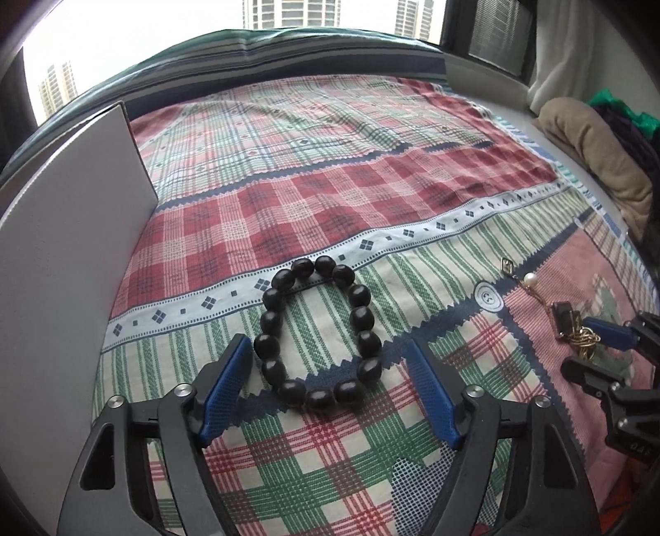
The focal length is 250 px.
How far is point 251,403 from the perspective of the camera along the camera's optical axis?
0.10m

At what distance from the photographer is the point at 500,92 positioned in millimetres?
560

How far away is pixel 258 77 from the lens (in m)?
0.36

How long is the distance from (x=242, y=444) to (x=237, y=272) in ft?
0.31

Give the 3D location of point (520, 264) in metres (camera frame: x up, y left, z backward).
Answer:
(0.006, -0.145, -0.152)

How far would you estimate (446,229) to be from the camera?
169 millimetres

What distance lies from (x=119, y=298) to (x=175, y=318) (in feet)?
0.17

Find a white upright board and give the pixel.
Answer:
(62, 248)

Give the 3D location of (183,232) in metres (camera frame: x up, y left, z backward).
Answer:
(0.029, 0.104, -0.160)

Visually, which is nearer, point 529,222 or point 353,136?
point 529,222

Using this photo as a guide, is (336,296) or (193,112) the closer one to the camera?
(336,296)

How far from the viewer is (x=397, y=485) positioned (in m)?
0.08

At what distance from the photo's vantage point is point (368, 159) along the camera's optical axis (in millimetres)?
219

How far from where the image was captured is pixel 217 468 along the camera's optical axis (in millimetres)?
81

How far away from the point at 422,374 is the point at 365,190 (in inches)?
5.74

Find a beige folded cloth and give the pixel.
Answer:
[594,157]

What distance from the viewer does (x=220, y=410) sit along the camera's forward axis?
72 mm

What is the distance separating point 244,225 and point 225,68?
40.3 centimetres

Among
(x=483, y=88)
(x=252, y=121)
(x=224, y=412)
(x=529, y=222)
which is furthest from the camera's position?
(x=483, y=88)

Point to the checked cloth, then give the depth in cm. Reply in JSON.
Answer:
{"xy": [330, 186], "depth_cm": 19.1}
